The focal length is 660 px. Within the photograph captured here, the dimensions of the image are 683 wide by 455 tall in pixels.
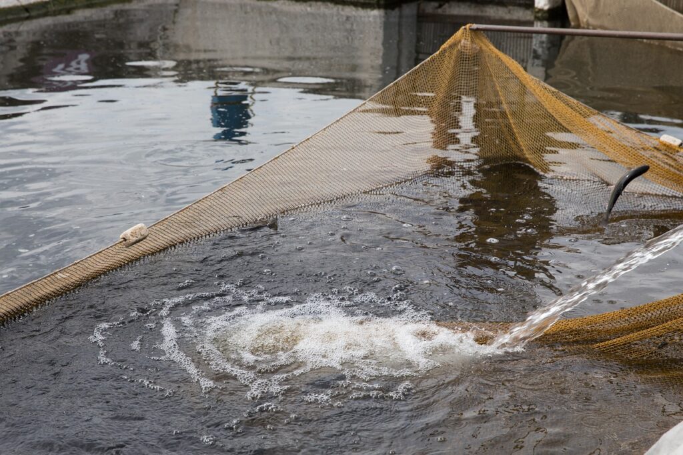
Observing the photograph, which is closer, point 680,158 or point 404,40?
point 680,158

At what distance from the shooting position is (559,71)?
11.0 metres

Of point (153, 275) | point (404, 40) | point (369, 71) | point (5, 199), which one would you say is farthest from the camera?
point (404, 40)

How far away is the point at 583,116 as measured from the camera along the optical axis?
17.5ft

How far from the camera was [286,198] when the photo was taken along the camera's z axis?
5422mm

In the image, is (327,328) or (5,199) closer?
(327,328)

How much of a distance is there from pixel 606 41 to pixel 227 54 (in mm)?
7898

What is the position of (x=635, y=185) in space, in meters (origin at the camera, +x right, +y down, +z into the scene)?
(2.48, -0.35, 5.57)

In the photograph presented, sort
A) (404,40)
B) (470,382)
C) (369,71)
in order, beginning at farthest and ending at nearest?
(404,40) → (369,71) → (470,382)

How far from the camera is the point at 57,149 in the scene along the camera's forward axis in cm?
707

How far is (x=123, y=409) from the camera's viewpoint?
3.20 meters

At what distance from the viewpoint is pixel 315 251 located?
16.0ft

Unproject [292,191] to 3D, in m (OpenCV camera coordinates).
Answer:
(-0.40, -0.30, 5.45)

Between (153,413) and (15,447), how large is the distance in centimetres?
60

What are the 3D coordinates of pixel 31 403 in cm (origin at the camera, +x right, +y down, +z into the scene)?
(-152, 87, 325)

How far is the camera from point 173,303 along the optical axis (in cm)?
417

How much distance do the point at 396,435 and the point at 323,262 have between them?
185 centimetres

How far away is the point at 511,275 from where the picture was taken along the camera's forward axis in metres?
4.48

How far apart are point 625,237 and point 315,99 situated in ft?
17.0

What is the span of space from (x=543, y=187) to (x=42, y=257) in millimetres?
4189

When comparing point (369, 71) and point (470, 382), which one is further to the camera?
point (369, 71)

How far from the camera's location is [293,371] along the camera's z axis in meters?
3.48

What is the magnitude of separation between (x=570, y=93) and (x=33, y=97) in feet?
24.6
